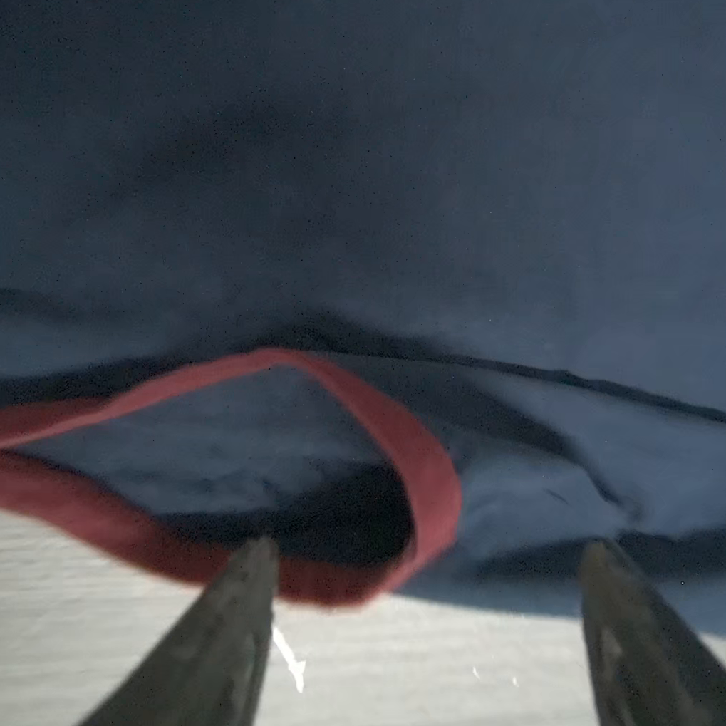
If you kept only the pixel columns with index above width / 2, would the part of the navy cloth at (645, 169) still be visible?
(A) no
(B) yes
B

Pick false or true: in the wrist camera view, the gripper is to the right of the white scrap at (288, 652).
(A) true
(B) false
A

